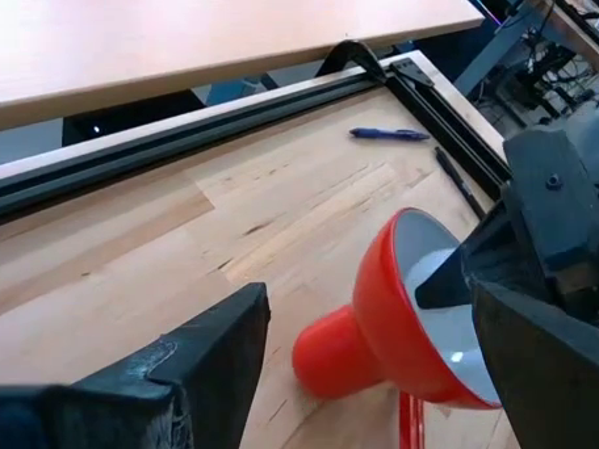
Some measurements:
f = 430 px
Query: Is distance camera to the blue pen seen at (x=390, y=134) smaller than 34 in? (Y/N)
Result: Y.
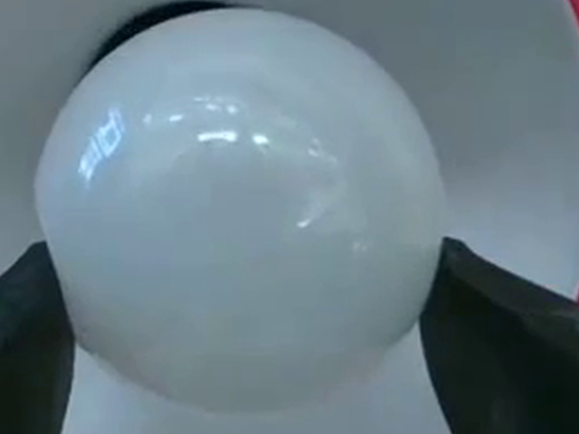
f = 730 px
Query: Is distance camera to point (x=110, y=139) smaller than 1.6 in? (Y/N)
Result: N.
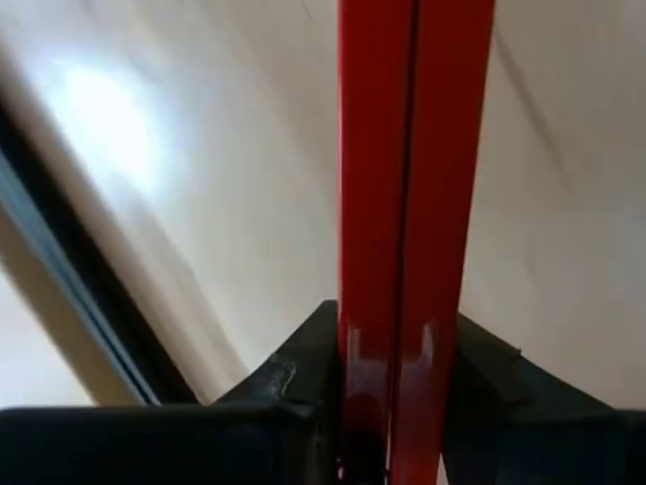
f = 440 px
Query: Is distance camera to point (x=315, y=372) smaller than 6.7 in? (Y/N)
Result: Y.
